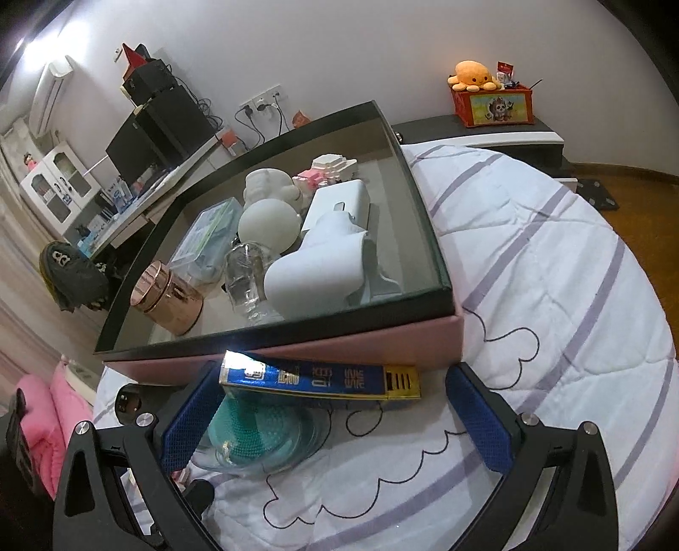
How much distance separates the camera from pixel (x=188, y=184), in millimetres? Number only. 919
What is the distance between the camera and pixel (x=366, y=476), in millimetres? Number only. 93
From where this photo was taken, how far away is pixel (x=438, y=210), in millimetres? Number only. 164
